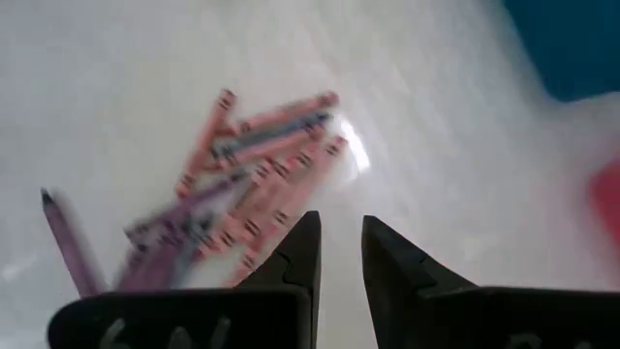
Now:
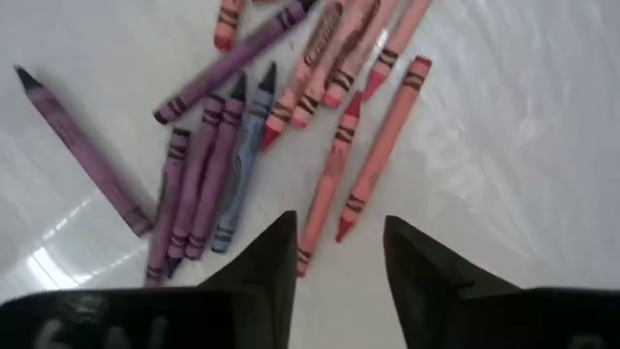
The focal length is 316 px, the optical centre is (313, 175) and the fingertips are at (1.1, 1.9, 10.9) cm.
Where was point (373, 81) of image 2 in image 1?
[270, 231]
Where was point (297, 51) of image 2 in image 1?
[225, 206]
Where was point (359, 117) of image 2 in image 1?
[260, 252]
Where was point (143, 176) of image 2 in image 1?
[106, 270]
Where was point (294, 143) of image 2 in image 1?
[215, 263]
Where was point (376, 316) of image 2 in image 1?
out of view
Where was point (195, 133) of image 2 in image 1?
[149, 248]
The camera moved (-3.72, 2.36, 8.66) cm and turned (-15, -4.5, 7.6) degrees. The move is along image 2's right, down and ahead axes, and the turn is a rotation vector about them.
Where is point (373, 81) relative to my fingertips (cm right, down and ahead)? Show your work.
Match in image 1: (270, 231)
Lens distortion: small
With the camera's turn undone = (270, 231) rotated by (15, 4.5, -7.6) degrees = (298, 151)
Parallax in x = 298 − 373 = -75 px
Pixels from centre = 298 − 313 = -15 px
Depth = (focal length × move right − pixels from centre × move ahead) / parallax = (316 × (-3.72) − (-15) × 8.66) / (-75) = (-1175.52 − (-129.9)) / (-75) = -1045.62 / (-75) = 13.9 cm
Right of the camera = (x − centre x) × depth / focal length = (373 − 313) × 13.9 / 316 = 2.6 cm
Down from the camera = (y − centre y) × depth / focal length = (81 − 175) × 13.9 / 316 = -4.1 cm
From the fingertips = (right, down, depth) − fingertips = (2.6, -4.1, 13.9) − (1.1, 1.9, 10.9) = (1.5, -6.0, 3.0) cm
Between the fingers? no
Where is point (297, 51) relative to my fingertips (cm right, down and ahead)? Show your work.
Match in image 1: (225, 206)
Lens distortion: small
With the camera's turn undone = (225, 206) rotated by (15, 4.5, -7.6) degrees = (250, 133)
Parallax in y = 133 − 51 = 82 px
Pixels from centre = 133 − 175 = -42 px
Depth = (focal length × move down − pixels from centre × move ahead) / parallax = (316 × 2.36 − (-42) × 8.66) / 82 = (745.76 − (-363.72)) / 82 = 1109.48 / 82 = 13.5 cm
Right of the camera = (x − centre x) × depth / focal length = (297 − 313) × 13.5 / 316 = -0.7 cm
Down from the camera = (y − centre y) × depth / focal length = (51 − 175) × 13.5 / 316 = -5.3 cm
From the fingertips = (right, down, depth) − fingertips = (-0.7, -5.3, 13.5) − (1.1, 1.9, 10.9) = (-1.8, -7.2, 2.6) cm
Between the fingers? no
